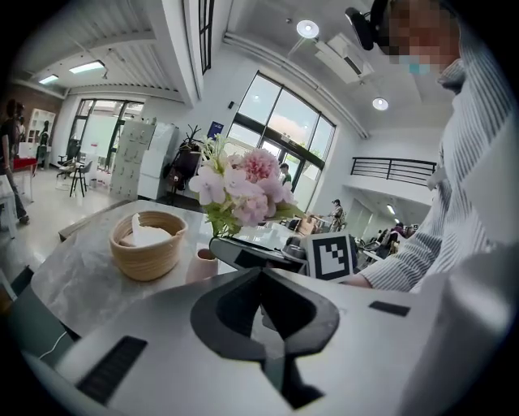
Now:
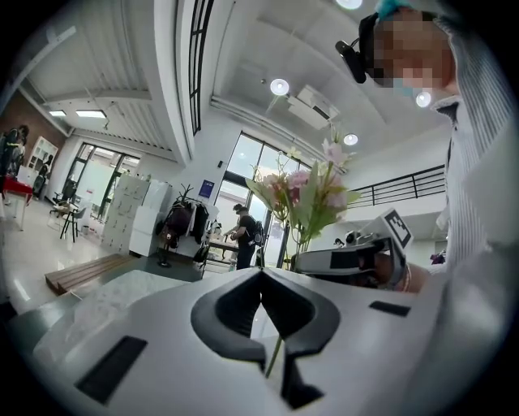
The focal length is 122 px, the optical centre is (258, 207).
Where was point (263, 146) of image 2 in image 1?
[282, 90]
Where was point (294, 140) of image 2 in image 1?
[318, 88]
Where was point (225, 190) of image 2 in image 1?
[235, 137]
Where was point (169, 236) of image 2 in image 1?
[176, 178]
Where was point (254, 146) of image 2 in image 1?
[271, 89]
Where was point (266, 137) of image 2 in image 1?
[286, 81]
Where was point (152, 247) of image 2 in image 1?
[159, 190]
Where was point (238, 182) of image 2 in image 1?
[249, 126]
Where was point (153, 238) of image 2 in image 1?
[161, 181]
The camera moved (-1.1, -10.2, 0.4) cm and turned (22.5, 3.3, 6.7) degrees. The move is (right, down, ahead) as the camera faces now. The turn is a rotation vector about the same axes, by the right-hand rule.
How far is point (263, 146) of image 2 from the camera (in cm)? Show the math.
In image 1: (282, 90)
Lens distortion: too large to triangulate
Depth ~ 434.3 cm
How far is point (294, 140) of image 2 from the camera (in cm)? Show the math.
In image 1: (318, 88)
Lens distortion: too large to triangulate
Depth ~ 417.0 cm
